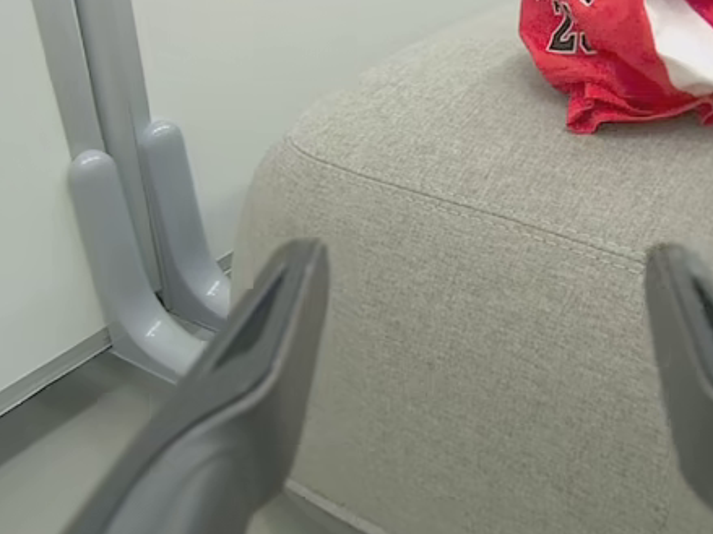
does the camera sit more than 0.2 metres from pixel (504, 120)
yep

